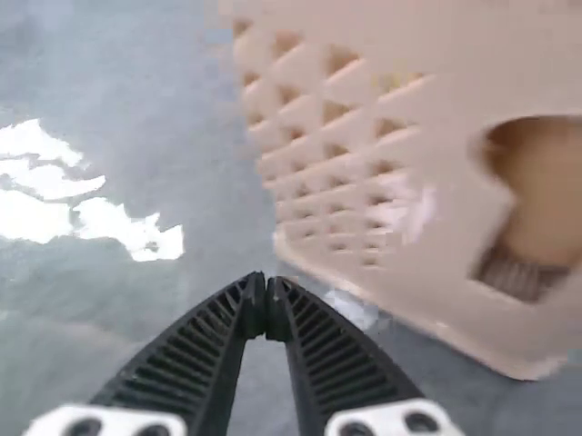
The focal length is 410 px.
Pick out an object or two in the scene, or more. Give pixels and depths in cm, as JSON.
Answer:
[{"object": "basket wall", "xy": [382, 154], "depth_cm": 11.5}]

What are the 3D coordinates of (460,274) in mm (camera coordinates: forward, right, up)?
(139, 54, -19)

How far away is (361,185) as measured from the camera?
0.131 m

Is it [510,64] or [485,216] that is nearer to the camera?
[510,64]

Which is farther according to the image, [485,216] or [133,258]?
[133,258]

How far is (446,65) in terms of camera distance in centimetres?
8.3

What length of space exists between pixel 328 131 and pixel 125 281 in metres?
0.154

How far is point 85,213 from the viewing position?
0.247 metres

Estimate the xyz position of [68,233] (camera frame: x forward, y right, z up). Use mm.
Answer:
(240, -135, -9)

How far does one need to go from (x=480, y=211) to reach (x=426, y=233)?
0.079 feet

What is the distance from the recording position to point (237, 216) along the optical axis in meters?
0.235

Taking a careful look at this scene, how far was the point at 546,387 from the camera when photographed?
17.1 centimetres

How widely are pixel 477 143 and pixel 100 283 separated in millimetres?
201

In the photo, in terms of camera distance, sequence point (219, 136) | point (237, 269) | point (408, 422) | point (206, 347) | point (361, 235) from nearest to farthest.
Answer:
point (408, 422), point (206, 347), point (361, 235), point (237, 269), point (219, 136)

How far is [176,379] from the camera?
0.275 ft

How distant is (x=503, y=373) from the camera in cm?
17.4

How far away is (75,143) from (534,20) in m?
0.287

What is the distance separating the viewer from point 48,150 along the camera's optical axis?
0.280 meters
